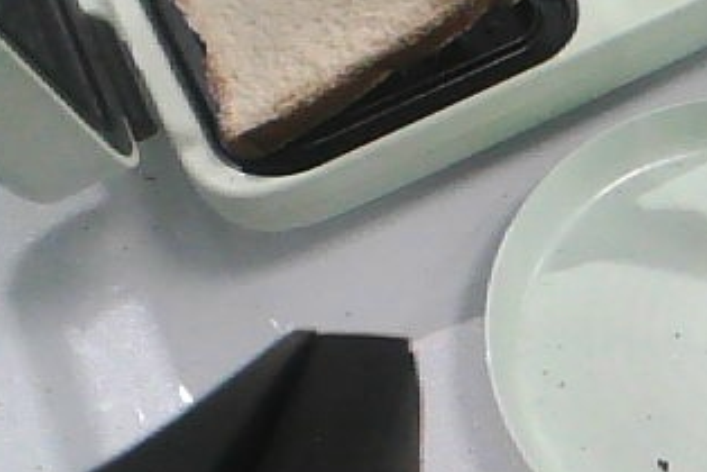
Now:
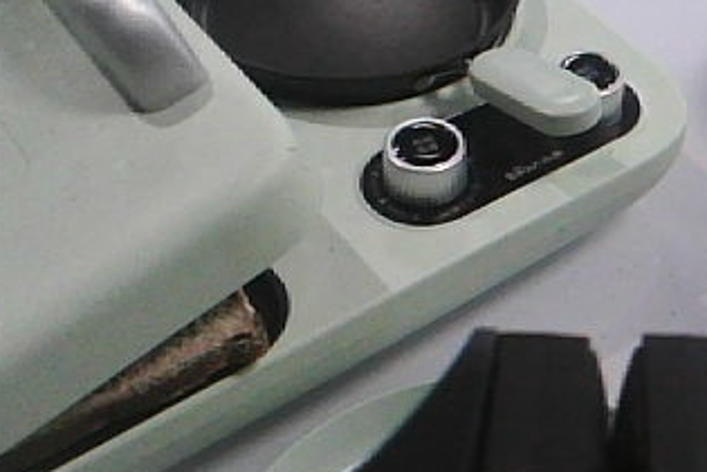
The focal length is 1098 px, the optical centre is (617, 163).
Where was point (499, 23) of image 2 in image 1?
out of view
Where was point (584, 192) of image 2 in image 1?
out of view
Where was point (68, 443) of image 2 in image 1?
[385, 118]
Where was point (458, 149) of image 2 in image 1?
out of view
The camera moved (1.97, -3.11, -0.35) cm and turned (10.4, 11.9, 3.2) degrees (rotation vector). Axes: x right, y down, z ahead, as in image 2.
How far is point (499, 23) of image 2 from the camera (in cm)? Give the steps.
Same point in image 1: out of view, so can't triangulate
Depth ≈ 50.2 cm
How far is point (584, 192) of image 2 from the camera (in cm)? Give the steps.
Same point in image 1: out of view, so can't triangulate
Depth ≈ 45.7 cm
